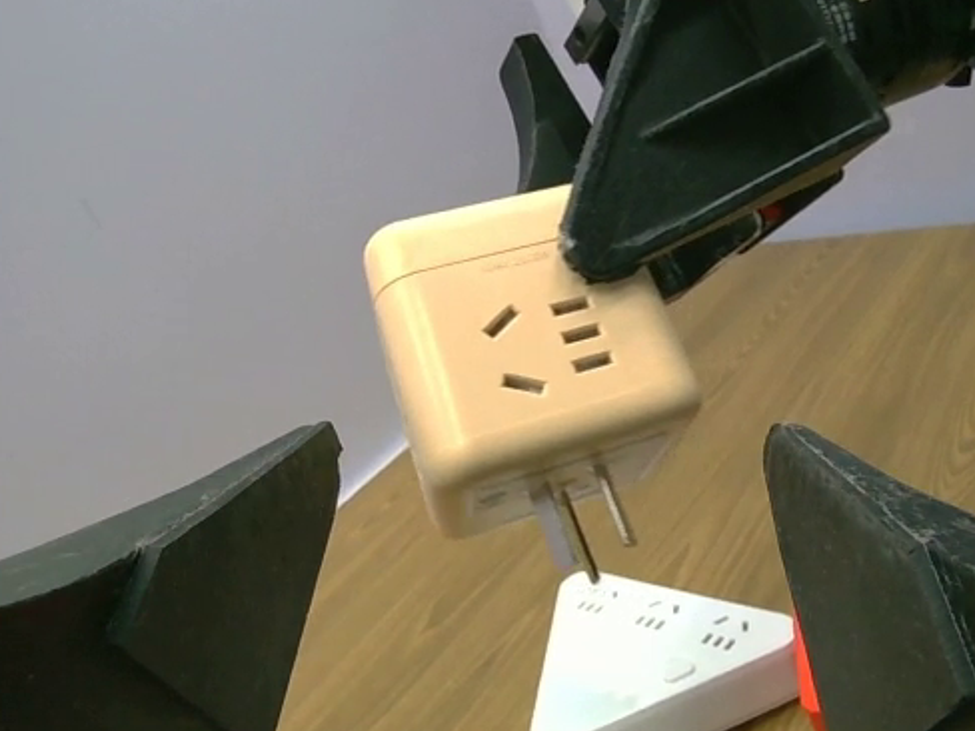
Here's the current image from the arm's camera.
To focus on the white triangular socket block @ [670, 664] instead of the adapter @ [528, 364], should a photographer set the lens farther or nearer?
farther
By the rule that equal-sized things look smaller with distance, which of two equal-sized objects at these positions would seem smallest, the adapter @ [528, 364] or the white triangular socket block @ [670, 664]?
the white triangular socket block
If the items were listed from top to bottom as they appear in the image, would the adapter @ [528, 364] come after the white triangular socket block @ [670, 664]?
no
